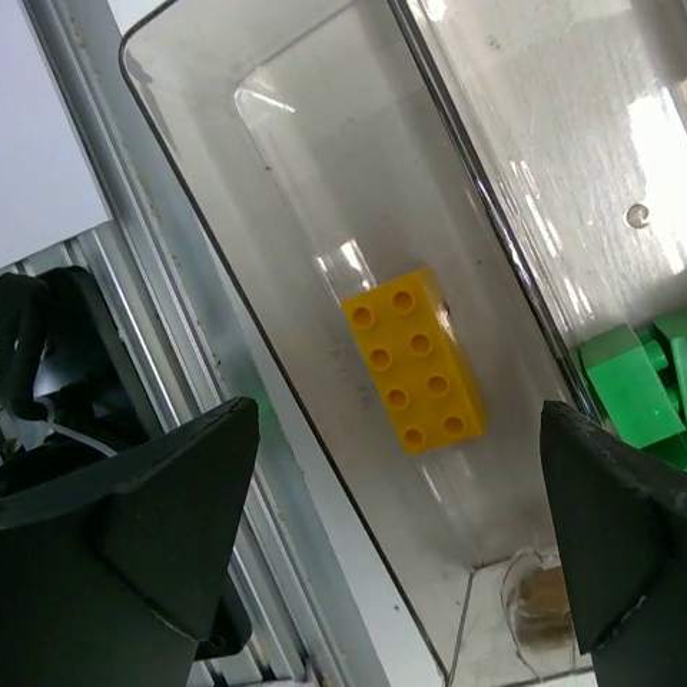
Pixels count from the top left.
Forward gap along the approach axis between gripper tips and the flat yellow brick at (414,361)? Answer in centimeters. 4.2 cm
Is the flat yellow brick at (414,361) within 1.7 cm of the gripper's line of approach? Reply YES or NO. NO
